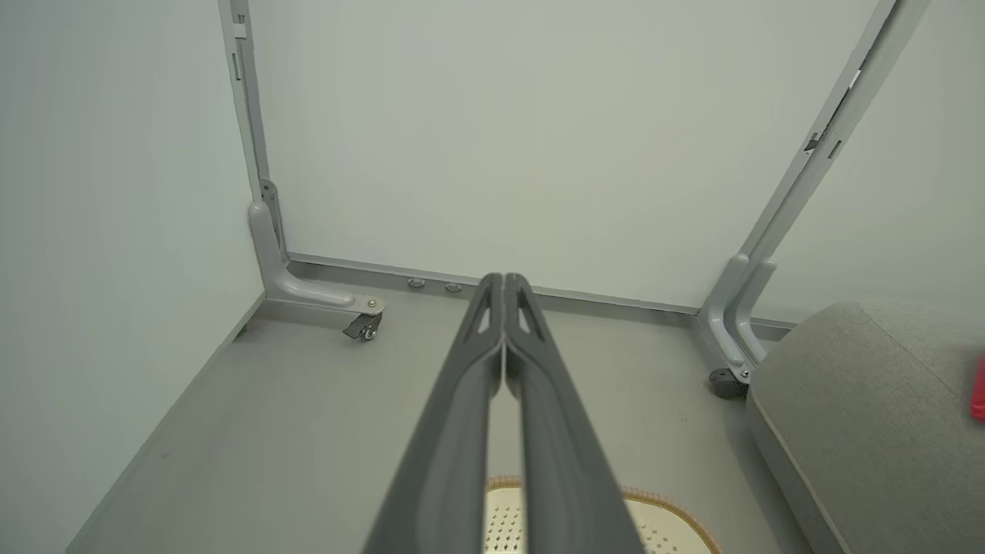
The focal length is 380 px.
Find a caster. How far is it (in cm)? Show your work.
Location: (729, 387)
Opposite edges: (711, 372), (739, 396)
Span in the image = sqrt((739 - 711)**2 + (396 - 372)**2) = 37 px
Actual span ~ 6.7 cm
Distance = focal length * actual span / span in the image = 380 * 6.7 / 37 = 68.8 cm
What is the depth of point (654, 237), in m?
0.74
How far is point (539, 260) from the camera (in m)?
0.77
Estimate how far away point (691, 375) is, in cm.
76.8
